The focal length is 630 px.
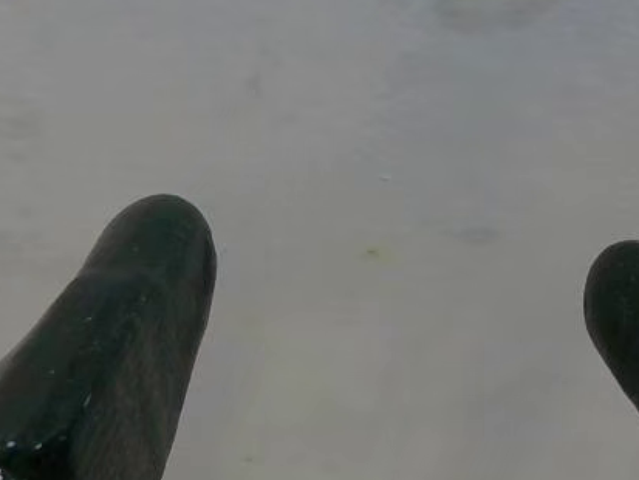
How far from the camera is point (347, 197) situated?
41.3cm

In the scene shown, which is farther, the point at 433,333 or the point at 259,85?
the point at 433,333

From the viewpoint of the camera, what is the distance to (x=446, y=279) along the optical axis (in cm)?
44.8

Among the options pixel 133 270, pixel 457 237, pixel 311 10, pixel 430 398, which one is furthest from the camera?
pixel 430 398

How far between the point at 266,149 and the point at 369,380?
0.210m

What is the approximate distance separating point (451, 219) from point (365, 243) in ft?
0.198

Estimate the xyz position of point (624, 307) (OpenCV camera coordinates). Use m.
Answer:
(0.047, 0.010, 0.093)

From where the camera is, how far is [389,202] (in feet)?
1.356

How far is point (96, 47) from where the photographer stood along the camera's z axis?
364 millimetres

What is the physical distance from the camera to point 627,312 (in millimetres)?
92

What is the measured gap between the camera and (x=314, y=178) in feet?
1.330

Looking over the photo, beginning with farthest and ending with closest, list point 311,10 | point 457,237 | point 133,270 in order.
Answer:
point 457,237 → point 311,10 → point 133,270

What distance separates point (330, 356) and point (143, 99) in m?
0.232

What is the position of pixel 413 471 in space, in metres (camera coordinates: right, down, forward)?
(0.085, 0.206, 0.562)

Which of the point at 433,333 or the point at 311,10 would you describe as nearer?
the point at 311,10

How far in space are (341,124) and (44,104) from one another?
0.175 metres

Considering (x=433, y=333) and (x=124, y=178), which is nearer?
(x=124, y=178)

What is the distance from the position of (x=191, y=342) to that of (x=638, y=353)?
64 millimetres

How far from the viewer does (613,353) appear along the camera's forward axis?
3.71 inches

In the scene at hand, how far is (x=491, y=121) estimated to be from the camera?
38.2 cm

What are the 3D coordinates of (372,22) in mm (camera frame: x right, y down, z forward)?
(30, -125, 353)

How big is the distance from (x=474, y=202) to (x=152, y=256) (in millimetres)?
355

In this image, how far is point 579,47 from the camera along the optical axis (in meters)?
0.357
